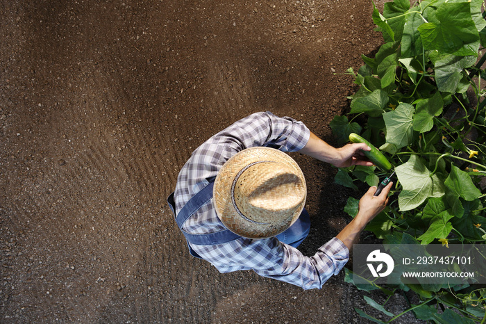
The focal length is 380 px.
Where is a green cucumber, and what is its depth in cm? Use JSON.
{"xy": [372, 153], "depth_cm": 174.6}
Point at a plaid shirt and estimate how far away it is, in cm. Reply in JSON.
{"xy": [245, 247], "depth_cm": 145.5}
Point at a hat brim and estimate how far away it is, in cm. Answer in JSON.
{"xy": [226, 197], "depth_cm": 131.4}
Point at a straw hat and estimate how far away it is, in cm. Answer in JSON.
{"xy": [259, 192], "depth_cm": 122.5}
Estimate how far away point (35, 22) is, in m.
2.249
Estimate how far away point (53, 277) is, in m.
2.264
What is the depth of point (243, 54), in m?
2.151
